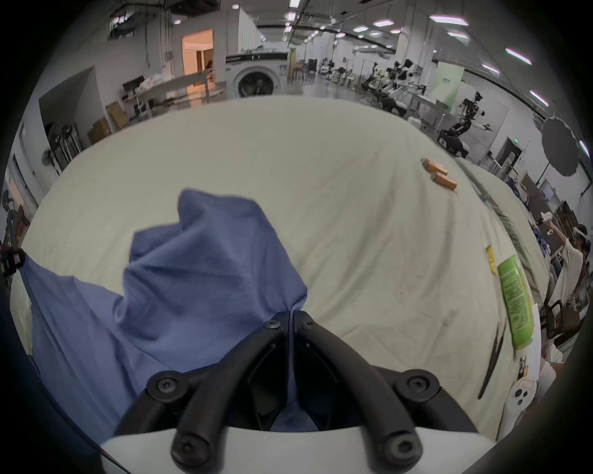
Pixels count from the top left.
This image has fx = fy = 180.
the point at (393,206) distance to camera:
0.22 m
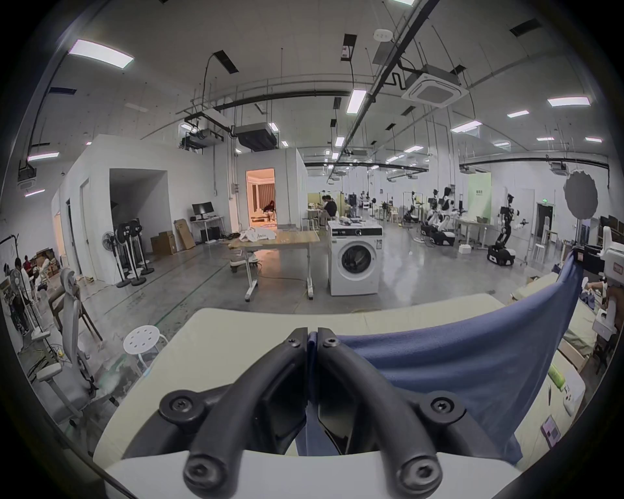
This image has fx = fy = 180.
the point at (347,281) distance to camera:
2.14 m
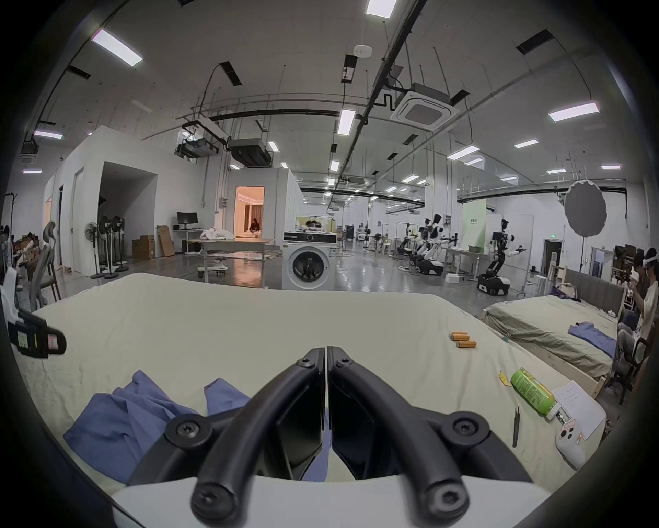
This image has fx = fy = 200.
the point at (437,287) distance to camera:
3.46 m
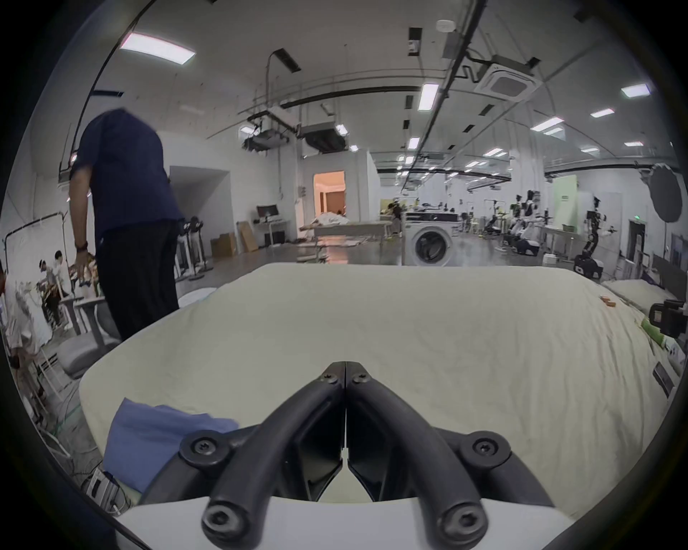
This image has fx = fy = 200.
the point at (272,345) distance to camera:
0.44 m
